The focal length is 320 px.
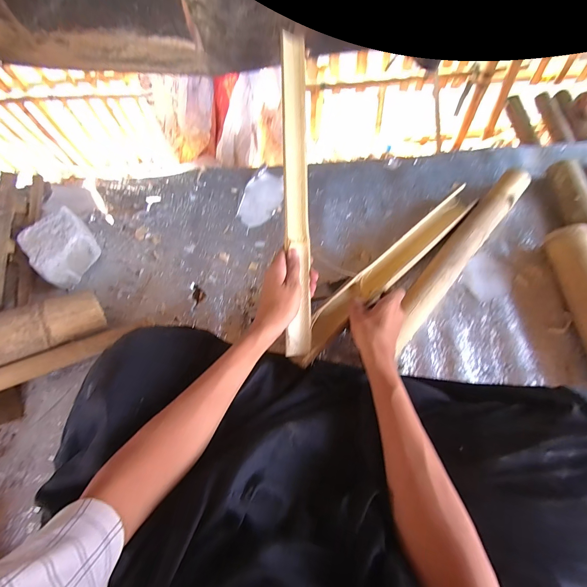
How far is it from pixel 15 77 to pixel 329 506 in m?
1.743

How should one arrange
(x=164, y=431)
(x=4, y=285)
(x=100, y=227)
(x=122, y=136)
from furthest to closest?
(x=122, y=136)
(x=100, y=227)
(x=4, y=285)
(x=164, y=431)

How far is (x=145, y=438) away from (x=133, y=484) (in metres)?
0.048

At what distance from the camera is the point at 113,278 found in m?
0.687

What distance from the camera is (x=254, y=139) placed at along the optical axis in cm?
125.7

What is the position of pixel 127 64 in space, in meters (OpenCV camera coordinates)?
(-0.538, -0.741, 1.026)

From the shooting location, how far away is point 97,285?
68.5cm

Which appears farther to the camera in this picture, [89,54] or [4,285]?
[89,54]

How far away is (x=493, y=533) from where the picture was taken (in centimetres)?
33.9

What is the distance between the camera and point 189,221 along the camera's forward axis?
0.749 m

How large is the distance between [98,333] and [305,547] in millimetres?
493

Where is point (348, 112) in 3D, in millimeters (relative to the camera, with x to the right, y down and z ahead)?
(235, -769, 1345)

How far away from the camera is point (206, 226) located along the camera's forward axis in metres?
0.742

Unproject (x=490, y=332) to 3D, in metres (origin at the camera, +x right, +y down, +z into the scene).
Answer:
(0.364, 0.071, 0.586)

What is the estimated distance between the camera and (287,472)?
39.9 cm

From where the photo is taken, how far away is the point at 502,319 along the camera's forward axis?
589mm

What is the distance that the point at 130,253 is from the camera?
2.342ft

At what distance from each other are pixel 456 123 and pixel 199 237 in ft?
3.818

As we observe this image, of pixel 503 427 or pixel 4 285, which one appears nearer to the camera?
pixel 503 427

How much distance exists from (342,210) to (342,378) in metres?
0.406

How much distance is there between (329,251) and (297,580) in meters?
0.538

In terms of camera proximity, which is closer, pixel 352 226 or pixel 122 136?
pixel 352 226

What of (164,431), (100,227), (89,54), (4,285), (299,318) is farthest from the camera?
(89,54)
